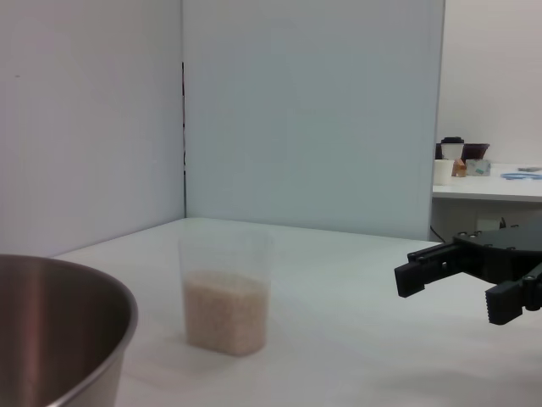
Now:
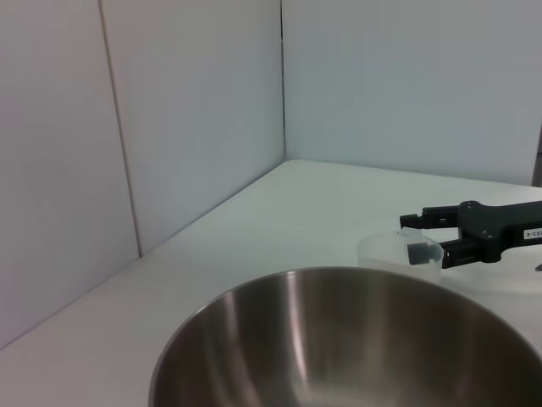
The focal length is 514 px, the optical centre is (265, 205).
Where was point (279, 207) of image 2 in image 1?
[155, 249]
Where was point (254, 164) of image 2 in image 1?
[142, 213]
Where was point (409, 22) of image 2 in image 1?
[301, 77]
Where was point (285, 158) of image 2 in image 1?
[185, 215]
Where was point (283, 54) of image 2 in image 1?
[184, 109]
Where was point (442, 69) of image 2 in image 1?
[334, 122]
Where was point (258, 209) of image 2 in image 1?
[131, 250]
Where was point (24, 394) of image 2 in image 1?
out of view
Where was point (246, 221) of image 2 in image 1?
[112, 258]
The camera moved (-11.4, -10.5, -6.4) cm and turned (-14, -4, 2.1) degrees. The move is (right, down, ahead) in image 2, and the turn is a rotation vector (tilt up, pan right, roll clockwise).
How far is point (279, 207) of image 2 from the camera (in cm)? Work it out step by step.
In image 1: (155, 249)
Lens distortion: small
Without the rotation = (155, 249) rotated by (14, 4, -2.1) degrees = (191, 126)
Parallax in x = 191 - 279 = -88 px
Pixels from centre = 191 - 265 = -74 px
Depth = (focal length × move right - pixels from centre × move ahead) / parallax = (514 × (-11.4) - (-74) × (-6.4)) / (-88) = (-5859.6 - 473.6) / (-88) = -6333.2 / (-88) = 72.0 cm
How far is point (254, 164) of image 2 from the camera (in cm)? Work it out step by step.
In image 1: (142, 213)
Lens distortion: small
Without the rotation = (142, 213) rotated by (14, 4, -2.1) degrees = (175, 90)
Parallax in x = 175 - 254 = -79 px
Pixels from centre = 175 - 265 = -90 px
Depth = (focal length × move right - pixels from centre × move ahead) / parallax = (514 × (-11.4) - (-90) × (-6.4)) / (-79) = (-5859.6 - 576) / (-79) = -6435.6 / (-79) = 81.5 cm
